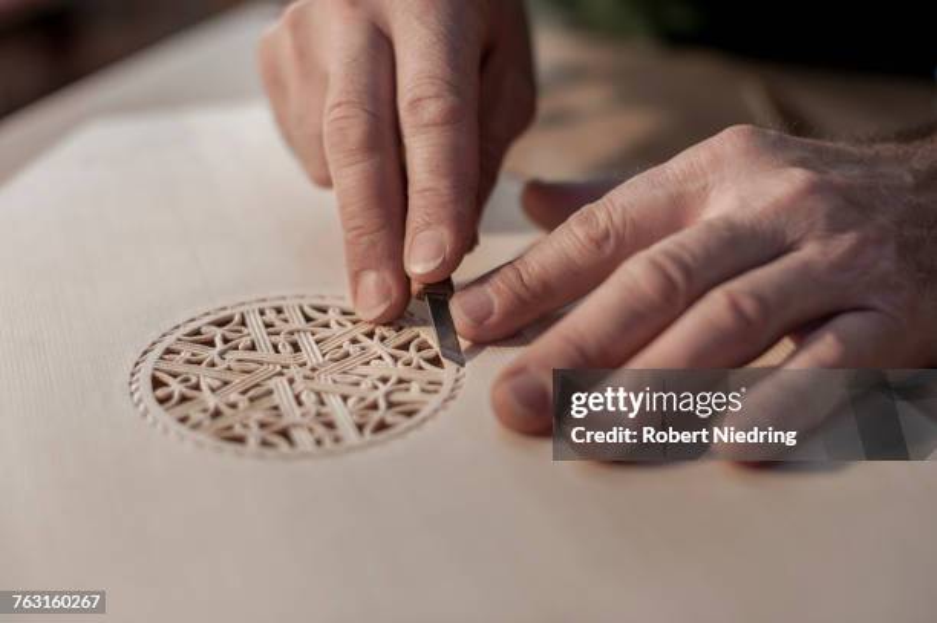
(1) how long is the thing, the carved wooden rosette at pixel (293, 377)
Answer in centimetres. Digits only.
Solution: 8.6
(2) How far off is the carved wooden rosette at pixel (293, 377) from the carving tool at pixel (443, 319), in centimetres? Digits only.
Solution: 4.7
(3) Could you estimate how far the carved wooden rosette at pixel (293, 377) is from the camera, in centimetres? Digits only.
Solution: 38.4
